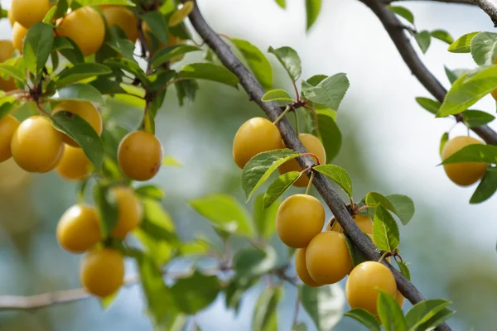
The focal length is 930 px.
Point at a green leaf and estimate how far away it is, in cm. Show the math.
Position in the image: (224, 213)
Edges: (192, 199), (253, 229)
Apparent span = √((253 - 192)² + (229 - 199)²) = 68 px
Physical span ≈ 4.5 cm
Distance = focal length × physical span / apparent span = 930 × 4.5 / 68 = 61.5 cm
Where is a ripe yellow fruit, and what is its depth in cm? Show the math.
Position in the image: (36, 145)
Edges: (32, 116), (41, 172)
Apparent span = √((41 - 32)² + (172 - 116)²) = 57 px
Physical span ≈ 2.6 cm
Distance = focal length × physical span / apparent span = 930 × 2.6 / 57 = 42.4 cm
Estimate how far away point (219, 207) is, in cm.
61.1
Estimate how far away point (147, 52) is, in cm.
48.4
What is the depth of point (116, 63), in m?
0.441
